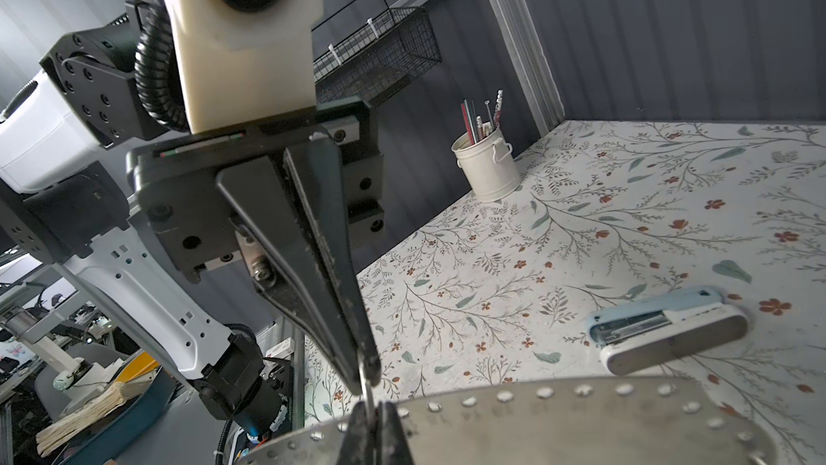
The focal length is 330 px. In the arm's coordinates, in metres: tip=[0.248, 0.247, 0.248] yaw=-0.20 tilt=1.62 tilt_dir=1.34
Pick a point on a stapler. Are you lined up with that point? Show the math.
Stapler: at (657, 330)
Spot straight below the gripper: below the image
Offset right in the image ≈ 0.157 m
Offset up in the image ≈ 0.155 m
Image right, in the arm's axes = (cos(yaw), sin(yaw)) = (cos(-0.20), sin(-0.20)) = (0.980, -0.199)
Image up, in the arm's axes = (-sin(yaw), cos(yaw)) = (0.199, 0.980)
Move = offset right · image right + offset up · image up = 0.157 · (0.980, -0.199) + 0.155 · (0.199, 0.980) = (0.185, 0.121) m
Goal = tip + move = (0.248, 0.247) + (0.185, 0.121) = (0.433, 0.368) m
Distance to move = √(0.185² + 0.121²) = 0.221 m
Lined up (within 0.02 m)? 0.221 ≥ 0.02, so no
